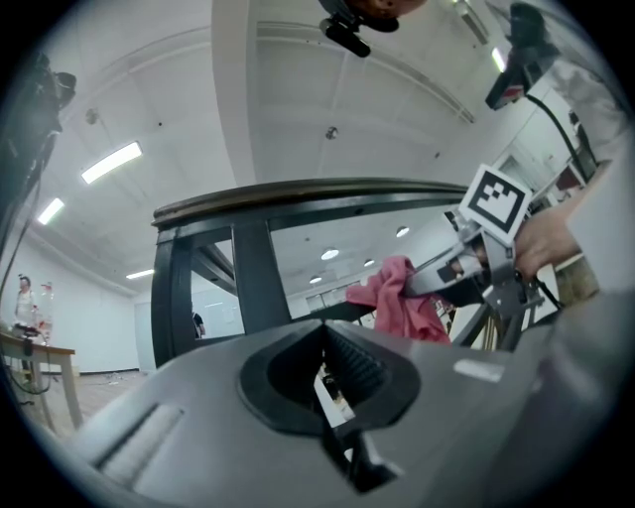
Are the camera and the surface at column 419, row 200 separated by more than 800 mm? no
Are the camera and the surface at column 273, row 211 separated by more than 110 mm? yes
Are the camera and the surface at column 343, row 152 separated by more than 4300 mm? no
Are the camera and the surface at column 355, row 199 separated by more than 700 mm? no
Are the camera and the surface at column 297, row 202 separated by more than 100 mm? yes
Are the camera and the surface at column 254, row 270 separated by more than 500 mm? no
